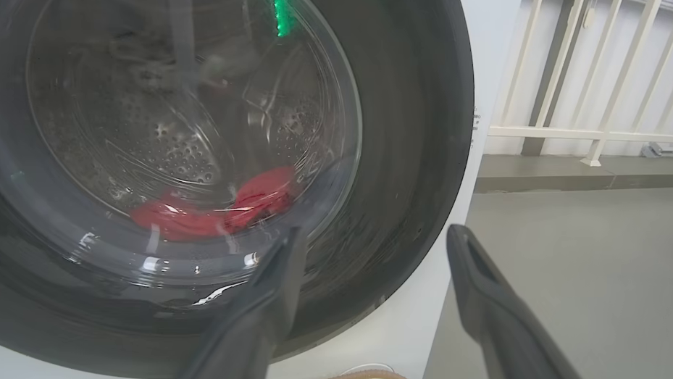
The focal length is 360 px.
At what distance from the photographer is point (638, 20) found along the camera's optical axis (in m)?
1.271

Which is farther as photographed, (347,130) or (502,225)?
(502,225)

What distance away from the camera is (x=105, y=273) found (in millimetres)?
359

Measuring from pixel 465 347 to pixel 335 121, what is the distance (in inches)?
22.15

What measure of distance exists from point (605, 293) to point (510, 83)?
32.60 inches

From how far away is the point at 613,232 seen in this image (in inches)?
42.39

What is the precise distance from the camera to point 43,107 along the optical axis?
336mm

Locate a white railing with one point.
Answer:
(650, 72)

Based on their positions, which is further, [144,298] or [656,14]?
[656,14]

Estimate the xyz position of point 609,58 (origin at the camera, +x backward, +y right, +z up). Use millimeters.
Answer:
(-1340, 1147, 553)

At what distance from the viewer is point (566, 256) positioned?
3.156ft

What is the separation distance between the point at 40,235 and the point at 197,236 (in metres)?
0.136

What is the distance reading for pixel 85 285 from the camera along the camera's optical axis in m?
0.344

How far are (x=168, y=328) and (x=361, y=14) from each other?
33.9 centimetres

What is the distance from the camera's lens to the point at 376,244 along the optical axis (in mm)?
360

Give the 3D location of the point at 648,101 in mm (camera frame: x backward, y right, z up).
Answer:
(-1428, 1414, 401)

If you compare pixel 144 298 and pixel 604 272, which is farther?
pixel 604 272

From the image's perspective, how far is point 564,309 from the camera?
0.779 m
